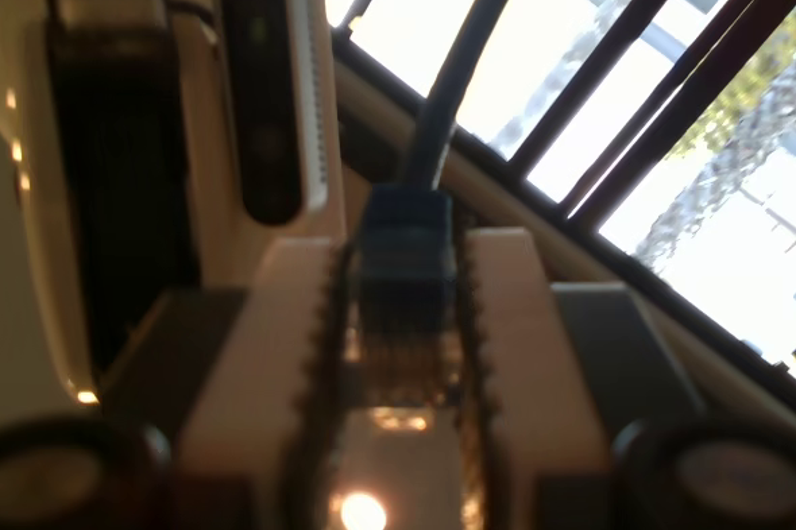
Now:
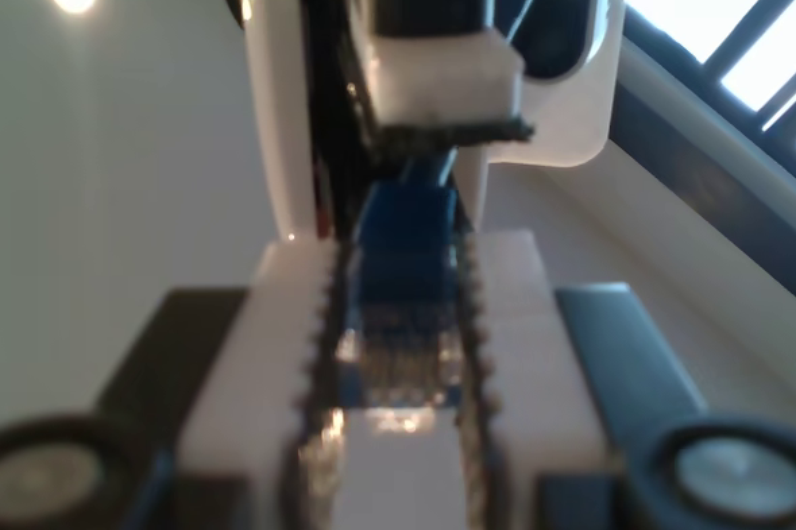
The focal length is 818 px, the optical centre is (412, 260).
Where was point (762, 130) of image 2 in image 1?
[566, 219]
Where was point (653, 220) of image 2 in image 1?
hidden
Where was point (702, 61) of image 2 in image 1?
[507, 160]
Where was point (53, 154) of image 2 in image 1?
out of view
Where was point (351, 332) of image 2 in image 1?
moved
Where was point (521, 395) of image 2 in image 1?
moved
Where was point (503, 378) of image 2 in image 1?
moved
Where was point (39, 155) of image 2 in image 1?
out of view
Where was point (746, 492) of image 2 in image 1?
on the gripper
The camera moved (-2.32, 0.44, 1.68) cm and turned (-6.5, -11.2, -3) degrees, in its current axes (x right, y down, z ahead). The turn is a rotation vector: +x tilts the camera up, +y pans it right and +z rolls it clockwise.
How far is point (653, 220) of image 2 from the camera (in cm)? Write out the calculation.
In image 1: hidden, so can't triangulate
Depth ≈ 207.4 cm
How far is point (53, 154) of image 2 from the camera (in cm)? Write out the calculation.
In image 1: out of view, so can't triangulate
Depth ≈ 151.6 cm
